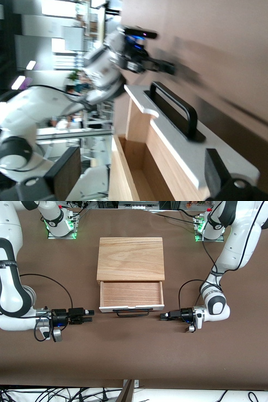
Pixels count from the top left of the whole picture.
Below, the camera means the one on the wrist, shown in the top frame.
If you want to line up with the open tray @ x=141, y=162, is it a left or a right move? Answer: Confirmed: left.
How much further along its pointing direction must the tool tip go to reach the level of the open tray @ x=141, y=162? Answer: Roughly 13.9 in ahead of the tips.
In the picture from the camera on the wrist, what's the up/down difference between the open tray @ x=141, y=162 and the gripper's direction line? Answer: 8.1 in down relative to the gripper axis.
